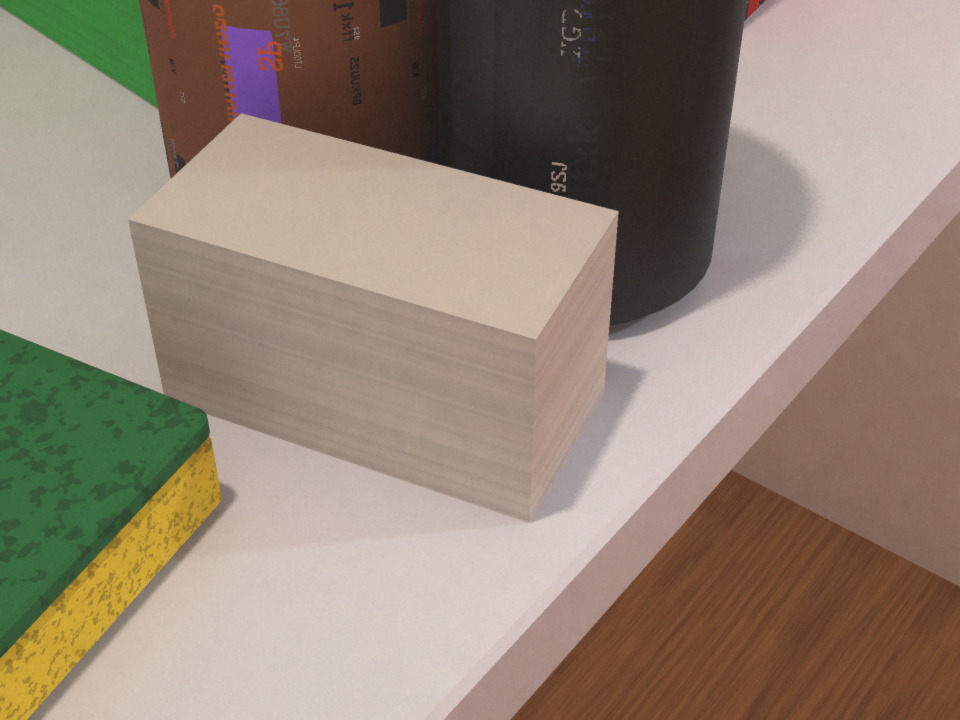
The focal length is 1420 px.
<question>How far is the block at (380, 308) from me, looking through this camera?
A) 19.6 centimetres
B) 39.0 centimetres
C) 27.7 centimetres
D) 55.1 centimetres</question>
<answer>C</answer>
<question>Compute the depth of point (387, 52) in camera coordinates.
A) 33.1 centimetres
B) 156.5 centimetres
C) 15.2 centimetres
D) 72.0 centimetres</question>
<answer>A</answer>
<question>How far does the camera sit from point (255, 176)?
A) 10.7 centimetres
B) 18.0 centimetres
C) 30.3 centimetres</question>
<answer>C</answer>
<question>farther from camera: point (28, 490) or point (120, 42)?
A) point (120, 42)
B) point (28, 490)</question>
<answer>A</answer>
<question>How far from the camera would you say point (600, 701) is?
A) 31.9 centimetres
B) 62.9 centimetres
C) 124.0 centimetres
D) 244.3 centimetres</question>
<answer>C</answer>
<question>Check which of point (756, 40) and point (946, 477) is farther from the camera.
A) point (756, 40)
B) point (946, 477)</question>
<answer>B</answer>
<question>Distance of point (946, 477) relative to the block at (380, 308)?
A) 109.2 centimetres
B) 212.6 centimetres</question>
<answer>A</answer>
